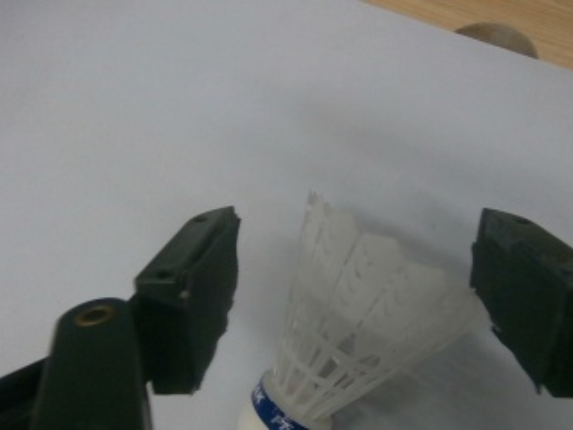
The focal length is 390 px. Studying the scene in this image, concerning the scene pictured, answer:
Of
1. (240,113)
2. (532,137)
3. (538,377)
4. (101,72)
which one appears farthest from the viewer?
(101,72)

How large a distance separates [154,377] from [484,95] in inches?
6.77

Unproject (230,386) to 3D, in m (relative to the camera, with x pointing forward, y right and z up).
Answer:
(0.142, -0.020, -0.062)

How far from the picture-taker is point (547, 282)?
0.066 metres

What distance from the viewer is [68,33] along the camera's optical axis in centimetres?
23.4

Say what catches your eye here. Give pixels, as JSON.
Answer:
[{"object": "white plastic shuttlecock", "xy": [367, 314]}]

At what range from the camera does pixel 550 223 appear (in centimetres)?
14.3

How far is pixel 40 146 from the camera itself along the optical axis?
20.2 cm

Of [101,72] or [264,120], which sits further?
[101,72]

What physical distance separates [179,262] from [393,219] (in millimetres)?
101

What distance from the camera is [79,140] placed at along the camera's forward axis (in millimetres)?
200

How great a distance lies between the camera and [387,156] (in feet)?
0.548

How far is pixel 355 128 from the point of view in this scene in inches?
6.91

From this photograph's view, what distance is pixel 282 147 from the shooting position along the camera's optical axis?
0.178 m

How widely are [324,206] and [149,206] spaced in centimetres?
7.8

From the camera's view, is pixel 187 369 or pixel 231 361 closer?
pixel 187 369

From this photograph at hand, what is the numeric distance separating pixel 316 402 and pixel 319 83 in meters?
0.144

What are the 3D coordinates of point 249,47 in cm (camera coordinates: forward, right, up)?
(20.6, -1.9, 8.8)
